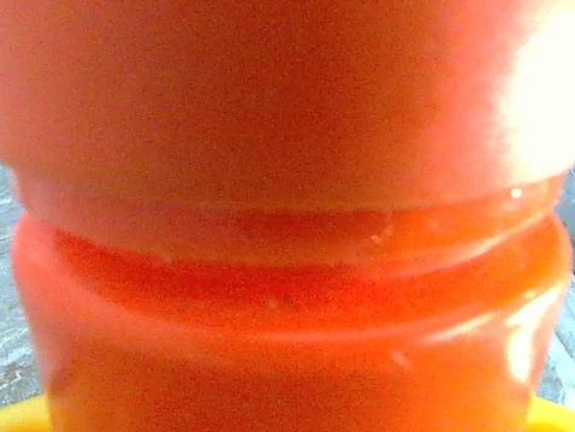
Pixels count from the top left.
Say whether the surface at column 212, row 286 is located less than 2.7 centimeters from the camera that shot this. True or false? false
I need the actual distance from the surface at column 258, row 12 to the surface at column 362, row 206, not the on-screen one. 2.0 centimeters
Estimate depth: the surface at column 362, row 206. 4.6 centimeters
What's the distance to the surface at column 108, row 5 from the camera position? 4.0 centimeters
